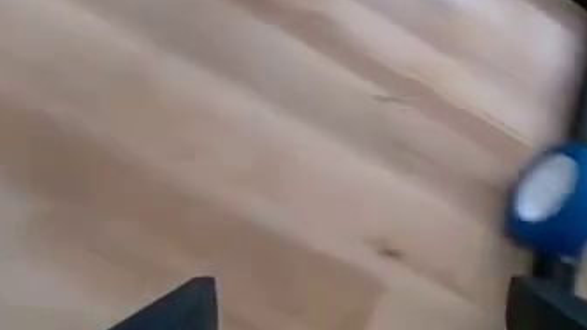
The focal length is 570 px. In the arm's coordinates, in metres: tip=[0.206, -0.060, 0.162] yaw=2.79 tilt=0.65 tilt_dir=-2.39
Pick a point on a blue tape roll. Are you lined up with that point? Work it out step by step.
Blue tape roll: at (566, 192)
Going straight down, the gripper lands at: (220, 309)
Gap right in the picture ≈ 0.183 m
Gap up in the picture ≈ 0.065 m
Picture right, in the arm's axes = (cos(yaw), sin(yaw)) = (cos(2.79), sin(2.79)) = (-0.939, 0.344)
Picture up, in the arm's axes = (-sin(yaw), cos(yaw)) = (-0.344, -0.939)
Move = gap right × picture right + gap up × picture up = 0.183 × (-0.939, 0.344) + 0.065 × (-0.344, -0.939) = (-0.194, 0.002) m
New position = tip + move = (0.206, -0.060) + (-0.194, 0.002) = (0.012, -0.058) m
Length of the move = √((-0.194)² + 0.002²) = 0.194 m
Lined up (within 0.02 m)? 0.194 ≥ 0.02, so no
